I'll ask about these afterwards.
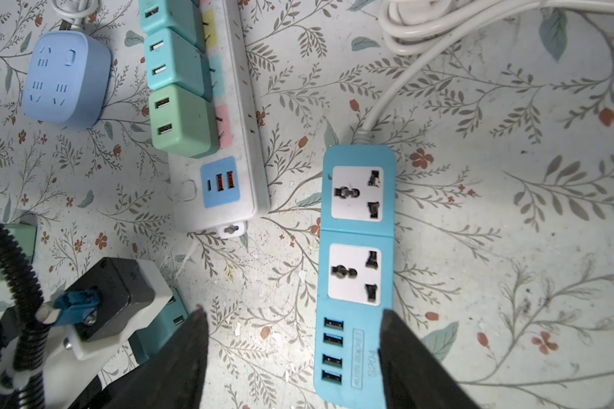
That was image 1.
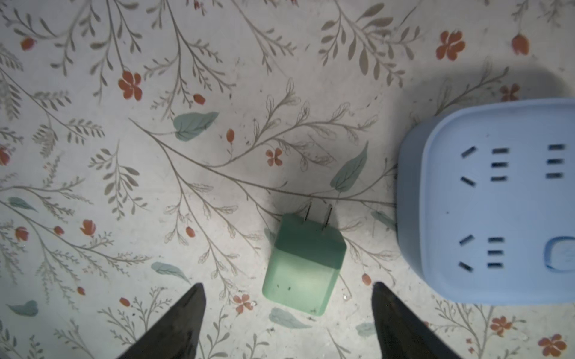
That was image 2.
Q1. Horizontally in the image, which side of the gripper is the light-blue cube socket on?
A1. right

